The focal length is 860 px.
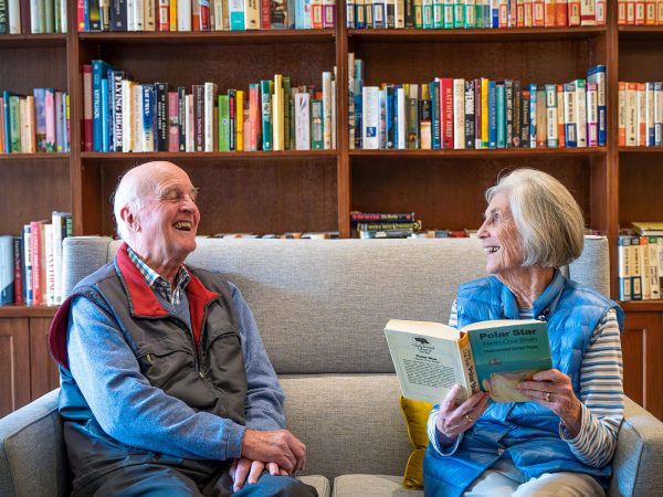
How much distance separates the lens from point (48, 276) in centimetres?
341

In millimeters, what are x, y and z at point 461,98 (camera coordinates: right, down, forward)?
(513, -591, 3381)

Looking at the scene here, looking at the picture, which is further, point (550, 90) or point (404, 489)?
point (550, 90)

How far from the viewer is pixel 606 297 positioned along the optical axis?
6.64 feet

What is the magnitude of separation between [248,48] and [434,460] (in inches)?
90.5

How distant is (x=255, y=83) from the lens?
146 inches

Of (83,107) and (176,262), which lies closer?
(176,262)

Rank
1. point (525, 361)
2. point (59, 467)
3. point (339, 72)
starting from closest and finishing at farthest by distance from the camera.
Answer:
1. point (525, 361)
2. point (59, 467)
3. point (339, 72)

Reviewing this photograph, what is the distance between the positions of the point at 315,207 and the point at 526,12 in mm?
1190

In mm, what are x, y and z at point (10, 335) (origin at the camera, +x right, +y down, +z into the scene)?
(-1256, 339, 3350)

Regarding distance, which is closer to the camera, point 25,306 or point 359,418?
point 359,418

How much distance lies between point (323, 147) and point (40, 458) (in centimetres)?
185

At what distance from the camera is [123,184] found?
7.47ft

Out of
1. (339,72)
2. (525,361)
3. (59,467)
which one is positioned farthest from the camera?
(339,72)

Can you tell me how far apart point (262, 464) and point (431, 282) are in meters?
0.74

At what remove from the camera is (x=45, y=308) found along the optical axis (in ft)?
10.9

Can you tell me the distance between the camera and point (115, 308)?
201 cm

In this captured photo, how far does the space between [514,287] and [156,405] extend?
869 mm

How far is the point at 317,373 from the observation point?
239 cm

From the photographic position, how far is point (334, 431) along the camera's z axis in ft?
7.39

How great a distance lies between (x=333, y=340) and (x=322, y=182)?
58.7 inches

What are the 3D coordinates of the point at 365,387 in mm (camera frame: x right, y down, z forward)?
(91, 374, 2309)

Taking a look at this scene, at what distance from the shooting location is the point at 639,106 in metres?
3.38
